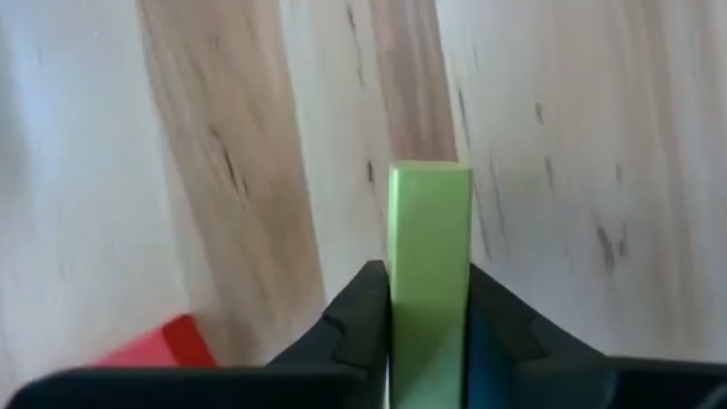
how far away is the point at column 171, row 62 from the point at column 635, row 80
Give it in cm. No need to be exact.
14 cm
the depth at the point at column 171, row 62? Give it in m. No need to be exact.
0.14 m
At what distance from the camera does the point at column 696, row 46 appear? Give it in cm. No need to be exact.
12 cm
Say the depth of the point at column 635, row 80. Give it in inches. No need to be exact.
5 in
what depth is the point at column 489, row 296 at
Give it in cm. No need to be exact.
8 cm
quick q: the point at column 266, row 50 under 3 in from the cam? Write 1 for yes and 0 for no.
0
